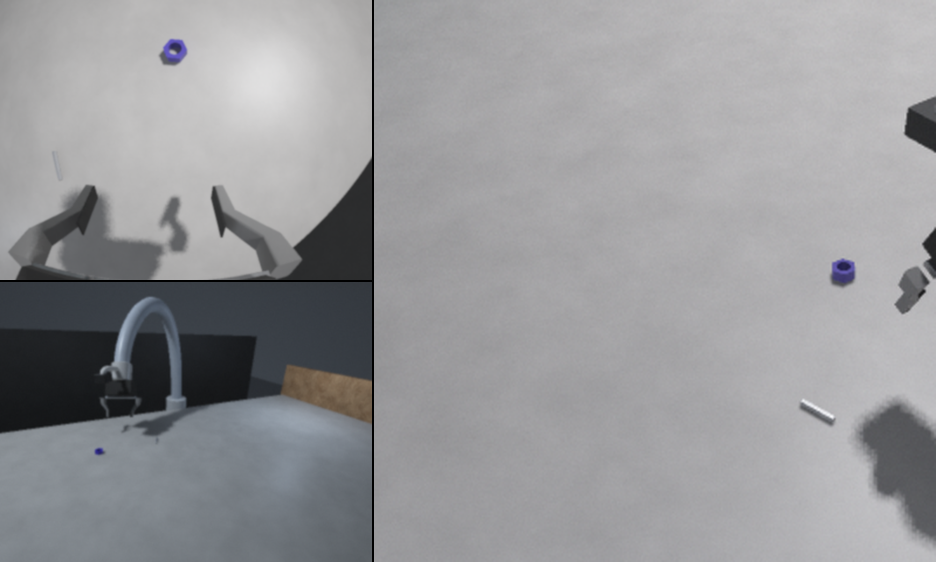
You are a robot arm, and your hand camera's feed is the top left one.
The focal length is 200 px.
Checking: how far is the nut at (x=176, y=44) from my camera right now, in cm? 16.6
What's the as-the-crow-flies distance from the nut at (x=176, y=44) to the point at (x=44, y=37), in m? 0.170
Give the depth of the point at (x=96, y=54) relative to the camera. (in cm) 17.4
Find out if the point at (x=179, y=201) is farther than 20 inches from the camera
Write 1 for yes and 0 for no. 0
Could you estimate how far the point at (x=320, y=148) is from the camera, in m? 0.171
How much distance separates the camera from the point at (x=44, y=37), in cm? 17.5
